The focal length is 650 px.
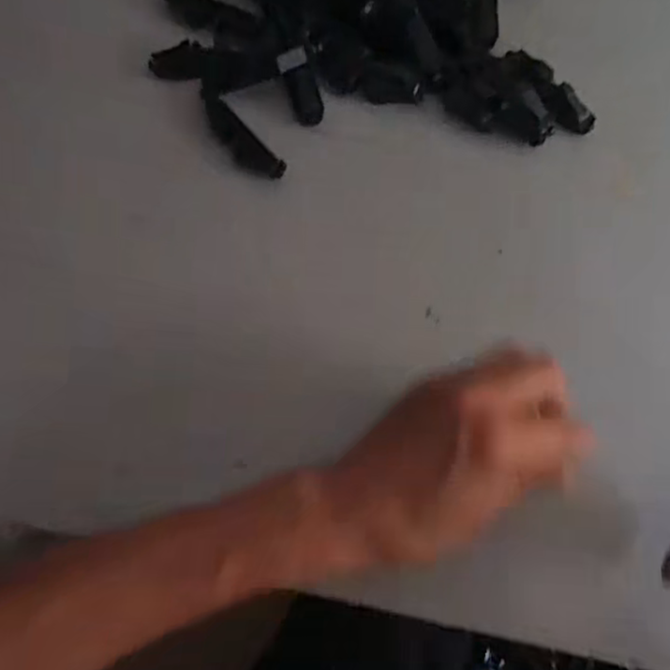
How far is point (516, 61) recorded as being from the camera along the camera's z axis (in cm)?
43.5

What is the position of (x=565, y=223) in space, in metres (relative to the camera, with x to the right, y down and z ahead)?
(0.152, -0.073, 0.413)

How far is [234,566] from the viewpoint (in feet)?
0.939

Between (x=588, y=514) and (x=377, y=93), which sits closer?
(x=588, y=514)

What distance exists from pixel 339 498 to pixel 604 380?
20.5 cm

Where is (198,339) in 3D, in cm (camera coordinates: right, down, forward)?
(-8.7, 0.3, 44.2)

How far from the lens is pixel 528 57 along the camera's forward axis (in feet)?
1.442

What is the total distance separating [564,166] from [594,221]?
43 mm

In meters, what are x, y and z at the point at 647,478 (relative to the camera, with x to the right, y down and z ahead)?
(0.190, 0.088, 0.378)

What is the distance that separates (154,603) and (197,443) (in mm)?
125

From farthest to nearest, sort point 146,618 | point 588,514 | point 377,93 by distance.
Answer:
point 377,93, point 588,514, point 146,618

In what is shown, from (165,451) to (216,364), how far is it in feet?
0.203

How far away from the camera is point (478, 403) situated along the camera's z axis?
0.888 feet

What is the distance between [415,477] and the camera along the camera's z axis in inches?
10.67

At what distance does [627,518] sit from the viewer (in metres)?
0.351

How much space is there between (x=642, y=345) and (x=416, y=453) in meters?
0.208

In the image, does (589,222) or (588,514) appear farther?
(589,222)

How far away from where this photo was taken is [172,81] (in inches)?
17.98

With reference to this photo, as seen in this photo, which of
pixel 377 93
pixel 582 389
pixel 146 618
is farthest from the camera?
pixel 377 93

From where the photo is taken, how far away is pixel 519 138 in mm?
421

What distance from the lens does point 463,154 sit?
42.8cm

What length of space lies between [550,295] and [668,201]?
0.334ft
